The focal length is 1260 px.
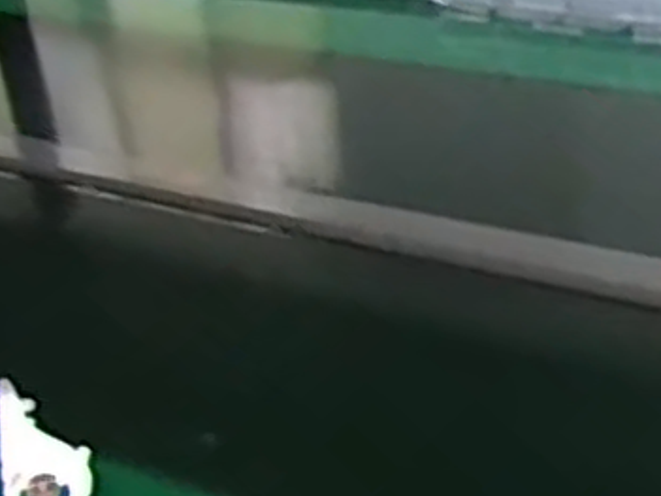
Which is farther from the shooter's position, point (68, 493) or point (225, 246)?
point (225, 246)

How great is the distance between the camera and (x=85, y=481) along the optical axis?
709mm

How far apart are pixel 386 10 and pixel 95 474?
2.692 feet

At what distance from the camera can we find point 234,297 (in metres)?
1.904

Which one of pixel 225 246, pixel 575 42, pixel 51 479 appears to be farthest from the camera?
pixel 225 246

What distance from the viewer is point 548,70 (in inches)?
49.39

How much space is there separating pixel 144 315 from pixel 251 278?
0.190m

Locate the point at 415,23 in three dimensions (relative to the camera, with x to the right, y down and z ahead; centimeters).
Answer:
(9.2, -24.3, 136.0)

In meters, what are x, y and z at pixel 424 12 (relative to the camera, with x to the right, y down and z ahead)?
(0.103, -0.257, 1.371)

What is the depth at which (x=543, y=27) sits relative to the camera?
1.206 metres

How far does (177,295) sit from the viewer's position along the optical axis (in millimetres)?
1924

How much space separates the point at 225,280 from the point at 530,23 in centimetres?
81.1

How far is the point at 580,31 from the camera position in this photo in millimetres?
1169

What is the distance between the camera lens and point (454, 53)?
132.8cm

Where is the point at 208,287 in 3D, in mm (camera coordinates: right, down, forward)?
(-186, 60, 1905)

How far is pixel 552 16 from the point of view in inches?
46.70

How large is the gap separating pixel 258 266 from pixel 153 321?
0.646 feet

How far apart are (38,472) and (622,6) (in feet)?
2.370

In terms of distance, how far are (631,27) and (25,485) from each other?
710 millimetres

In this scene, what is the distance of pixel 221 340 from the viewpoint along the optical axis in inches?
75.20

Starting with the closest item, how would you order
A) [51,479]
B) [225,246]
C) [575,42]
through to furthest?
[51,479]
[575,42]
[225,246]

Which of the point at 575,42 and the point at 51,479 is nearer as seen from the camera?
the point at 51,479

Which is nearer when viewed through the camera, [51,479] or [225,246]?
[51,479]
